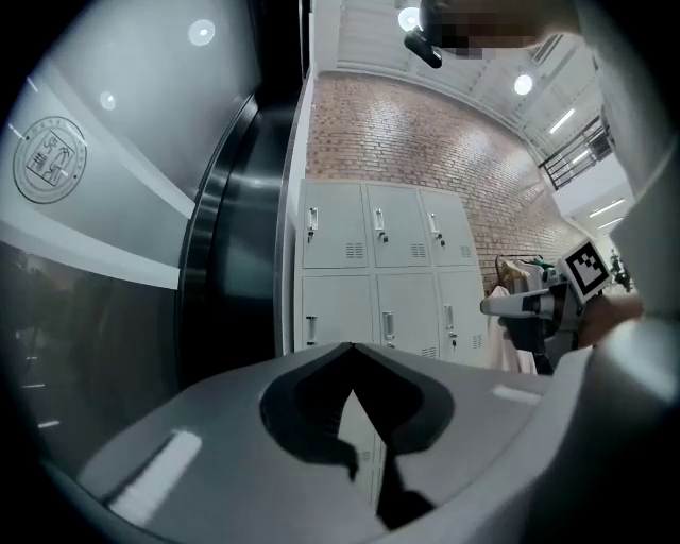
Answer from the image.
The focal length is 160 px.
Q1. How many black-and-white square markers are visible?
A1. Just one.

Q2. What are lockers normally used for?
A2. They are normally used for storing belongings securely.

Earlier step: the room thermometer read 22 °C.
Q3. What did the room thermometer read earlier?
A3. It read 22 °C.

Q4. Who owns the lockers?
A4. I can't tell from the photo who owns the lockers.

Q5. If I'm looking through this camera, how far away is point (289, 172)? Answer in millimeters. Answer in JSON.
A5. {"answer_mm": 577}

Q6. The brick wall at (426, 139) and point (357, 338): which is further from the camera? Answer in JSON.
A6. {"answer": "brick wall at (426, 139)"}

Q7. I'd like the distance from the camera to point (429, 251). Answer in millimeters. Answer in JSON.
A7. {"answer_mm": 679}

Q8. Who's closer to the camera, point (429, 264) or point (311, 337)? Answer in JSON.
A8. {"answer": "point (311, 337)"}

